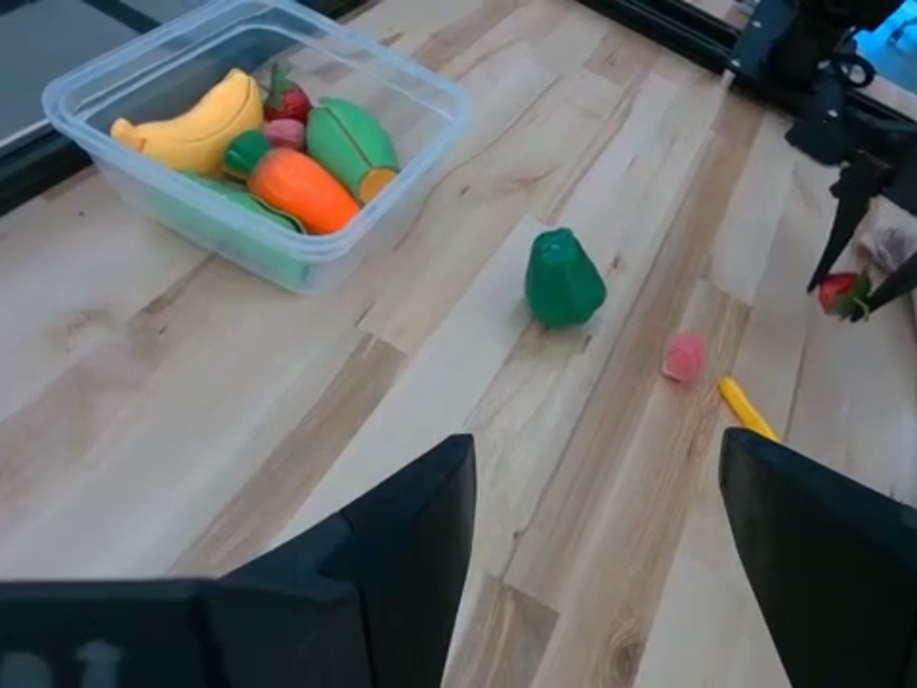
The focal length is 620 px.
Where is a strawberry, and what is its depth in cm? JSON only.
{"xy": [845, 289], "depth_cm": 43.2}
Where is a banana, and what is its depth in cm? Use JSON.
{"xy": [186, 142], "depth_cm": 34.8}
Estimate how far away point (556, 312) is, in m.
0.370
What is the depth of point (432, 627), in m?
0.079
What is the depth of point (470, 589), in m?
0.290
